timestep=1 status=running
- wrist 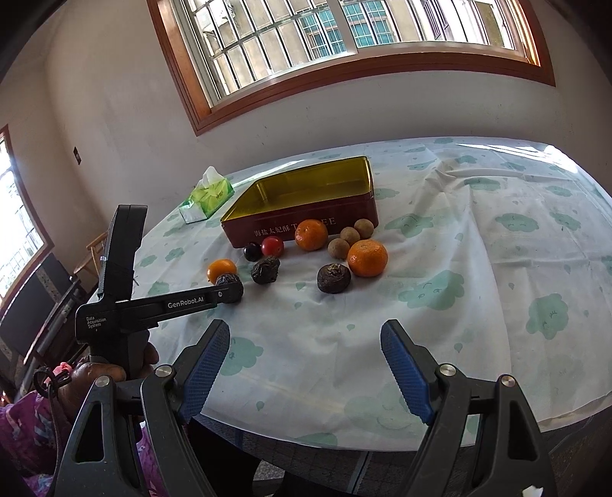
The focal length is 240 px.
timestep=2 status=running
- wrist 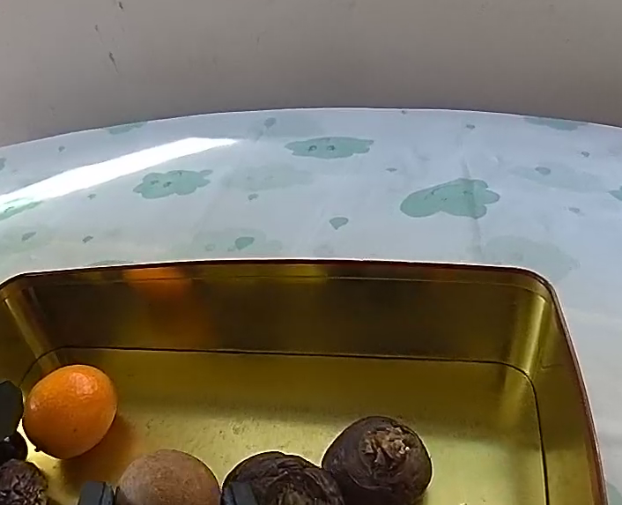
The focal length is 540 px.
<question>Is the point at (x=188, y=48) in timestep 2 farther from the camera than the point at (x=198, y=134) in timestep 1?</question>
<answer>No</answer>
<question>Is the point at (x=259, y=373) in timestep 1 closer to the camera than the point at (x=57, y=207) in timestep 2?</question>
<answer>Yes</answer>
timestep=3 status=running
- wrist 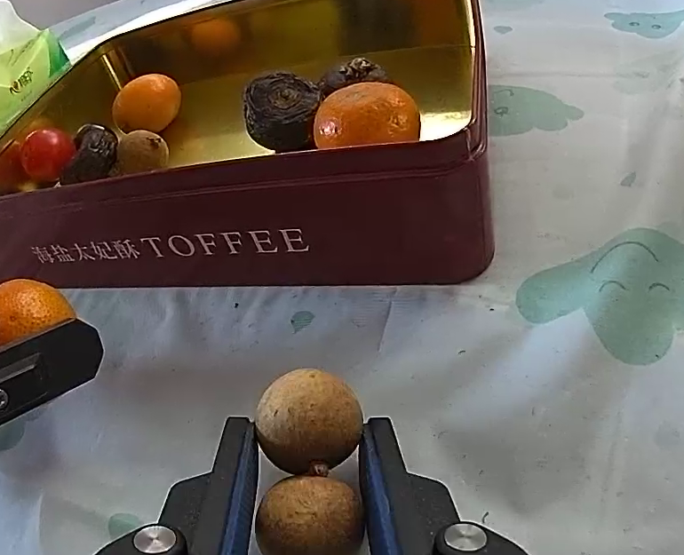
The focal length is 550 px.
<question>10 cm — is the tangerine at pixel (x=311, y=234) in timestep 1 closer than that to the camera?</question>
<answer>No</answer>
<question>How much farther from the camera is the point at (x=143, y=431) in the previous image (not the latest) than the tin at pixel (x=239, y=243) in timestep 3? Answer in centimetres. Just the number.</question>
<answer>3.0</answer>
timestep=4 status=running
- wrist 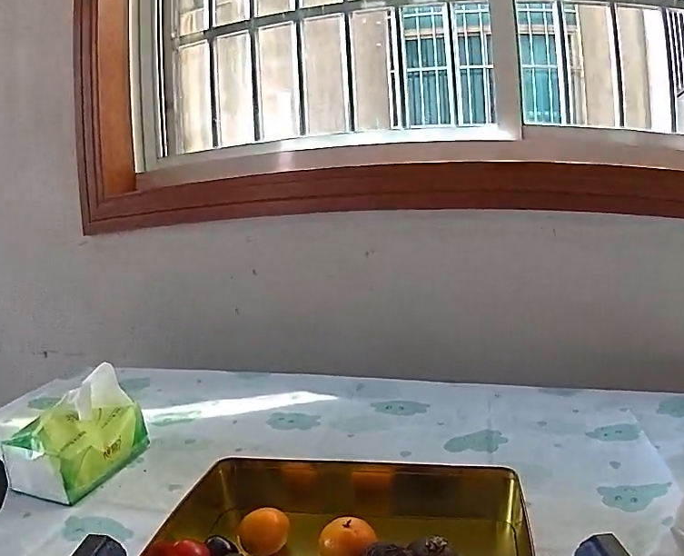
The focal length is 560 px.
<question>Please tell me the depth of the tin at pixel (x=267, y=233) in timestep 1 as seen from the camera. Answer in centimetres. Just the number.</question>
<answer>33.8</answer>
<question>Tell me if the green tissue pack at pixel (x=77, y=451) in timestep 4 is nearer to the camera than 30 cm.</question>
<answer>No</answer>
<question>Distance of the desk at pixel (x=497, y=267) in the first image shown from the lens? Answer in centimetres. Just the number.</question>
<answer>18.3</answer>
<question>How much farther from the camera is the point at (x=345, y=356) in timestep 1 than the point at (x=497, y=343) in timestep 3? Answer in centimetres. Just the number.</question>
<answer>2.9</answer>
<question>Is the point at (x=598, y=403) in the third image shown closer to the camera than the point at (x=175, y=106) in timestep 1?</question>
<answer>Yes</answer>
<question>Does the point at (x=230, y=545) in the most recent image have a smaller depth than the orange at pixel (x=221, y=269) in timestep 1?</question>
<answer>No</answer>
